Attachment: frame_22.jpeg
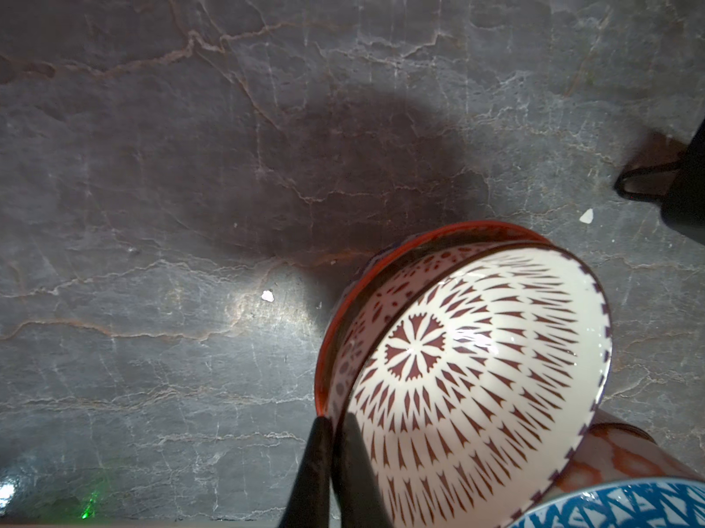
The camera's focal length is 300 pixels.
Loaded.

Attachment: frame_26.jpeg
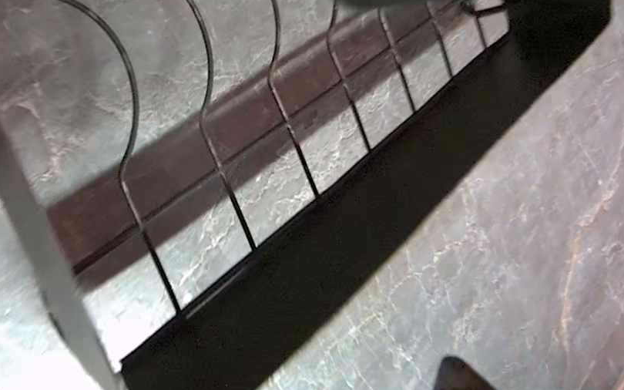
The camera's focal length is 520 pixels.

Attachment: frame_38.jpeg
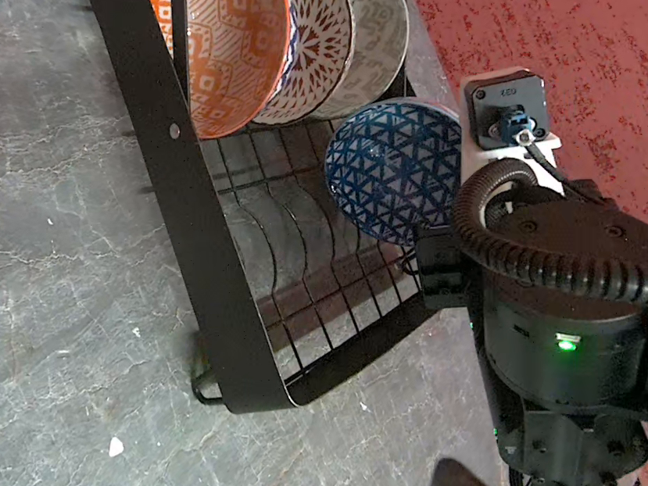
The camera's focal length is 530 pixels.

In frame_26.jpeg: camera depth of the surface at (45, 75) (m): 0.164
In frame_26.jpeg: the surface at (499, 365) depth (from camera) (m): 0.357
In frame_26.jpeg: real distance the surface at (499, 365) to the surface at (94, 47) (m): 0.292
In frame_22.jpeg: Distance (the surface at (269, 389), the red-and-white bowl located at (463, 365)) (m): 0.107
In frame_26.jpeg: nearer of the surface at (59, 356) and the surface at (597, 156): surface at (59, 356)
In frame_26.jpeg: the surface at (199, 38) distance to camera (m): 0.205
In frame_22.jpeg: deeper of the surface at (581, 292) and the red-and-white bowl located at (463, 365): red-and-white bowl located at (463, 365)
